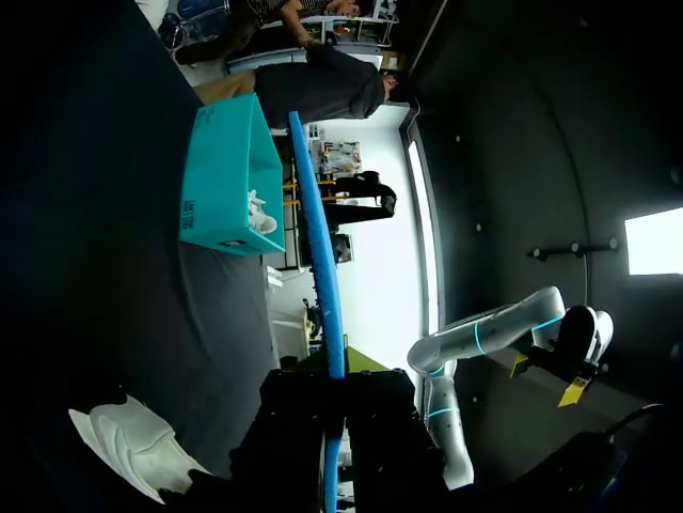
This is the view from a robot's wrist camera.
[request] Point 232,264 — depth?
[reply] 0.58m.
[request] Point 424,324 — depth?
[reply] 3.28m.
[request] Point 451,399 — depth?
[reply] 0.49m.
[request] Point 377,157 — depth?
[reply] 3.40m.
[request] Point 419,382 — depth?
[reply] 3.17m.
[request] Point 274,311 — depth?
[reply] 3.09m.
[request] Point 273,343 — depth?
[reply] 0.94m.
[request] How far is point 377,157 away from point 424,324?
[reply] 2.79m.
